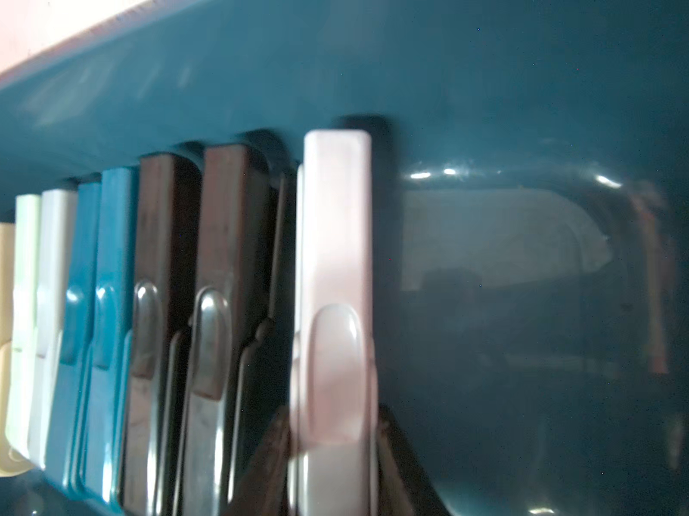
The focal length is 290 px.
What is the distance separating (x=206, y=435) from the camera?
0.322 feet

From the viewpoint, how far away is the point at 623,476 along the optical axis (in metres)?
0.090

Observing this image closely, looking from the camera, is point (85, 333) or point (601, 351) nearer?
point (601, 351)

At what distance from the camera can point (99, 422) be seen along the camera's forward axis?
4.67 inches

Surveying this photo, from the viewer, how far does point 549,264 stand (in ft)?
0.316

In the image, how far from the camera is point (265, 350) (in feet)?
0.338

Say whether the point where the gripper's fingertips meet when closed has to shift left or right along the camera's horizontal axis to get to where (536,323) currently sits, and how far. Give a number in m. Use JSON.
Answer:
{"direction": "right", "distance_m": 0.067}

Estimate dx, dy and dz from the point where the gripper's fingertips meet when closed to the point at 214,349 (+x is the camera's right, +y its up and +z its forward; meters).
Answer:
(-0.043, 0.020, 0.005)

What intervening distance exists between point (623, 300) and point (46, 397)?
0.245 metres

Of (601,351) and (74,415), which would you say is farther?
(74,415)

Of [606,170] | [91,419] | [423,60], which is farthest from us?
[91,419]

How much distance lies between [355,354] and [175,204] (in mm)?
89

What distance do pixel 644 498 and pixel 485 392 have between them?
1.83 inches

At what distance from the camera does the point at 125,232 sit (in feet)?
0.396

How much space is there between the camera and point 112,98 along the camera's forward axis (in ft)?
0.314

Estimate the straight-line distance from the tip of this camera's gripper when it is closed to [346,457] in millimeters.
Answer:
24

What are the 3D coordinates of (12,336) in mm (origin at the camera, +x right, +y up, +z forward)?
(-192, -42, 158)

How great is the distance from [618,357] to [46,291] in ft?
0.792

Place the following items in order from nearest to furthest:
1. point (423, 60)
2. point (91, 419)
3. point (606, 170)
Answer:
1. point (423, 60)
2. point (606, 170)
3. point (91, 419)

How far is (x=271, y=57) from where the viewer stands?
0.076 meters

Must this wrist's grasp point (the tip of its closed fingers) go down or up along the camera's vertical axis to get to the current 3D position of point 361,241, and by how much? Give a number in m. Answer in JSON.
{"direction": "up", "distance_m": 0.055}

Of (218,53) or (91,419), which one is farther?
(91,419)

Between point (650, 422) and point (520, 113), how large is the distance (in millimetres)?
92

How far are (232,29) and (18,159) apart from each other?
155 millimetres

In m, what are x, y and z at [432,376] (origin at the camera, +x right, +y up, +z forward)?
(0.033, -0.042, 0.110)

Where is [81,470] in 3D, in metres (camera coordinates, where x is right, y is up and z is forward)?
(-0.116, -0.088, 0.122)

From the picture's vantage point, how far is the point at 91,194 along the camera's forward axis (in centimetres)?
13.3
